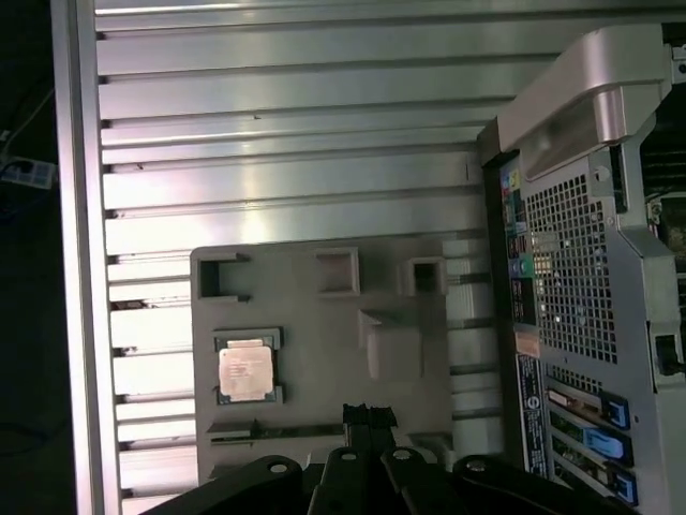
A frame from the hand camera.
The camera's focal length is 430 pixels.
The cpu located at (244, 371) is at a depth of 13.6 inches.
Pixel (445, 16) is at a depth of 15.2 inches.
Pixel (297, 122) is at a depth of 14.9 inches.
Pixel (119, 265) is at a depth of 14.4 inches.
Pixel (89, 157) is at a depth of 14.4 inches.
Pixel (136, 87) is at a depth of 14.6 inches.
